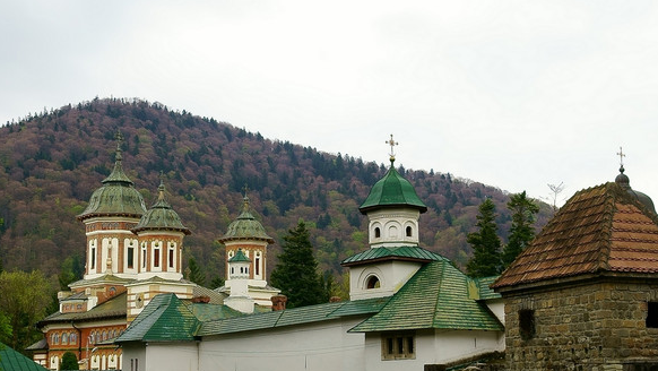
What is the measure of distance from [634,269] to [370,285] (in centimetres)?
2145

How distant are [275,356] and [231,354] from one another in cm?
328

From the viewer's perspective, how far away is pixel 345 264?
42831mm

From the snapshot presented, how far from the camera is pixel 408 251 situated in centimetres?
4107

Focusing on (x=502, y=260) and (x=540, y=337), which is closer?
(x=540, y=337)

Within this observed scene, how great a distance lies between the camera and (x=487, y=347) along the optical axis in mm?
34280

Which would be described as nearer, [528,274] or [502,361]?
[528,274]

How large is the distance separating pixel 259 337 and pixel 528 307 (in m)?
21.8

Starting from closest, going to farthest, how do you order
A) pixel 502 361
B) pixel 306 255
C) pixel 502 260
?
1. pixel 502 361
2. pixel 502 260
3. pixel 306 255

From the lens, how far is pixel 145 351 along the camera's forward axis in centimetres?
4546

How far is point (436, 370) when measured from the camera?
23335 millimetres

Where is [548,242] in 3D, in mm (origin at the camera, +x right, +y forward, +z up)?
(5142, 23671, -1336)

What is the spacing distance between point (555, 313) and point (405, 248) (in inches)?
763

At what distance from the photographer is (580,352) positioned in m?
21.0

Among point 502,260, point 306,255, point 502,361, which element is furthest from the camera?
point 306,255

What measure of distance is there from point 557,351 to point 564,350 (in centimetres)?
23

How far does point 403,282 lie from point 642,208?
18198mm

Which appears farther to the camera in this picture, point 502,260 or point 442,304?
point 502,260

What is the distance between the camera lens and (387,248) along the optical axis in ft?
136

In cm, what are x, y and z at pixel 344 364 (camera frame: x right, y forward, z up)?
(58, 3806, -675)

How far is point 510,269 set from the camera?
79.2 ft

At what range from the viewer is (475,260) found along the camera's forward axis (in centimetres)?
5950

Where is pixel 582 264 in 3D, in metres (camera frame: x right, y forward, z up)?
(5.38, 21.45, -1.67)
